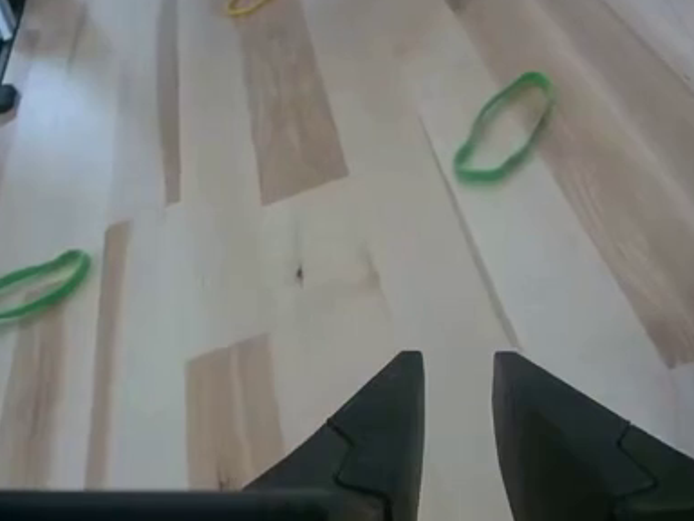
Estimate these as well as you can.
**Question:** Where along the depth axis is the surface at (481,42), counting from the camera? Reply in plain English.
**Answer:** About 32.9 cm.

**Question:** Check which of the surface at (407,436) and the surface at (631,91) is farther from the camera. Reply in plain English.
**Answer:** I think the surface at (631,91).

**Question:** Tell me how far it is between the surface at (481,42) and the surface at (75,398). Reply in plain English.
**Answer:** About 27.4 cm.

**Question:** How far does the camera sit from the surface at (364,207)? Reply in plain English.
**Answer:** About 28.4 cm from the camera.

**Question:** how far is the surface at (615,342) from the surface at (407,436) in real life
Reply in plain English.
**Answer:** I get 16.6 cm.

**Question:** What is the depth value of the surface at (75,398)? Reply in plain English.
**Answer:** About 26.7 cm.

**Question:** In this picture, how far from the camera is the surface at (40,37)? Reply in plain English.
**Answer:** Approximately 49.9 cm.

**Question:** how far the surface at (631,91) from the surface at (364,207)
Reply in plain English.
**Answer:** Just about 14.2 cm.

